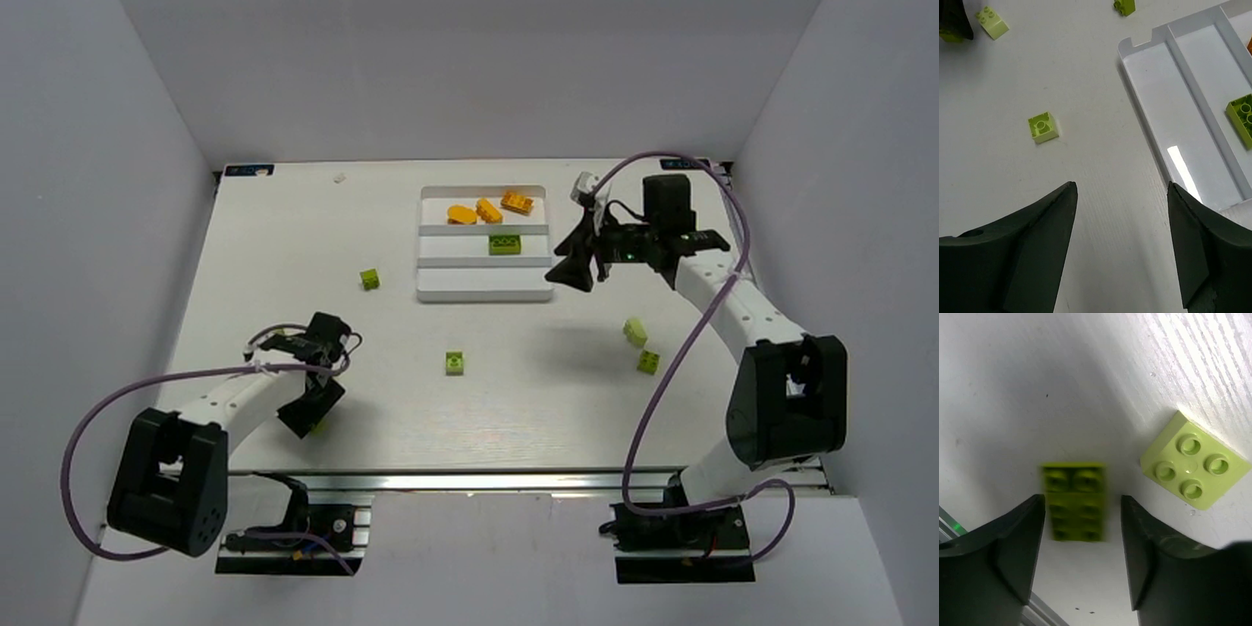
The tray near (1171, 111), left of the hand or right of it? Reply in plain English.
Relative to my fingers, the tray near (1171, 111) is on my right.
Would the hand remain short of the tray near (1171, 111) following a 79 mm forward move along its axis? Reply YES or NO.
YES
